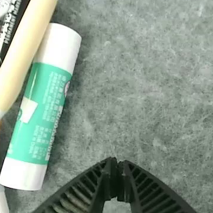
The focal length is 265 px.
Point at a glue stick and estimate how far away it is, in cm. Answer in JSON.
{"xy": [39, 117], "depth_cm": 12.6}
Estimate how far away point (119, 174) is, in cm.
12.8
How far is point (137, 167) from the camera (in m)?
0.122
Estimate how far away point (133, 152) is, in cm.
13.9
